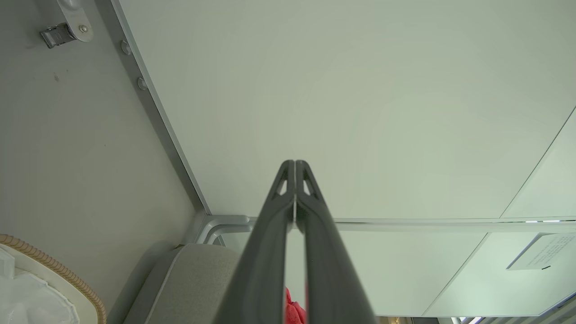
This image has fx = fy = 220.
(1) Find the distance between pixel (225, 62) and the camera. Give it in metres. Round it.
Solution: 0.54 metres
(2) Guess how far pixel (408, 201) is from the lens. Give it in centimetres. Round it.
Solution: 75 centimetres
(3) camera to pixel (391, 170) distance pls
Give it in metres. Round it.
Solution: 0.68 metres
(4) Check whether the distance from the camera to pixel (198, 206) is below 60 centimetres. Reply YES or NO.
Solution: NO
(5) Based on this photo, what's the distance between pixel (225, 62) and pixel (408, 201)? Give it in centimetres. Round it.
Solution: 72 centimetres
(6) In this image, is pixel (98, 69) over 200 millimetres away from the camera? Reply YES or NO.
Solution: YES
